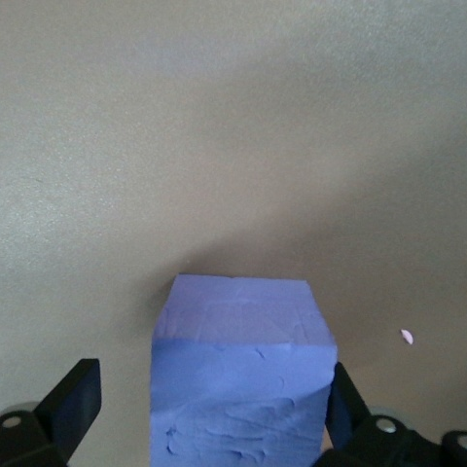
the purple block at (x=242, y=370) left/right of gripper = right
